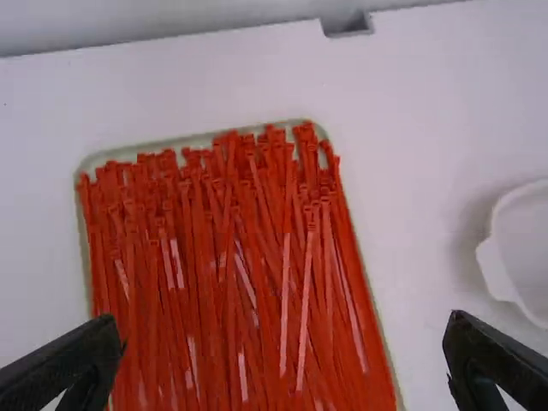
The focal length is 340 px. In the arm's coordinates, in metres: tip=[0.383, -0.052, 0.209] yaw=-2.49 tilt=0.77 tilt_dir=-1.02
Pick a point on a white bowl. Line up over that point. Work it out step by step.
White bowl: pixel (514, 231)
Where the gripper would land: (259, 318)
Offset right in the picture ≈ 0.283 m
Offset up in the picture ≈ 0.090 m
Picture right, in the arm's axes = (cos(yaw), sin(yaw)) = (cos(-2.49), sin(-2.49)) = (-0.795, -0.606)
Picture up, in the arm's axes = (-sin(yaw), cos(yaw)) = (0.606, -0.795)
Move = offset right × picture right + offset up × picture up = 0.283 × (-0.795, -0.606) + 0.090 × (0.606, -0.795) = (-0.170, -0.243) m
Target = tip + move = (0.383, -0.052) + (-0.170, -0.243) = (0.213, -0.295) m
Distance to move = √((-0.170)² + (-0.243)²) = 0.297 m
Lined up to begin with (within 0.02 m)? 0.297 ≥ 0.02, so no
